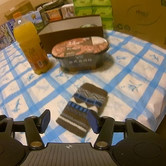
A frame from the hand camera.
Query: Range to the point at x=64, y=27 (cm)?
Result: Its depth is about 67.4 centimeters.
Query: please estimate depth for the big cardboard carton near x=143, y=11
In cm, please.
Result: 40.8 centimeters from the camera.
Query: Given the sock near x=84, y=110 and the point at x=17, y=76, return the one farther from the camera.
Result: The point at x=17, y=76 is more distant.
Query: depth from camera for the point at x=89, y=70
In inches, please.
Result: The point at x=89, y=70 sits about 16.5 inches away.
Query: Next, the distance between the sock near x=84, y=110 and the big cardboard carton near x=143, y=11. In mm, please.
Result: 532 millimeters
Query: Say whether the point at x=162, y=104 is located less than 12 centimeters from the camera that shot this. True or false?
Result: False
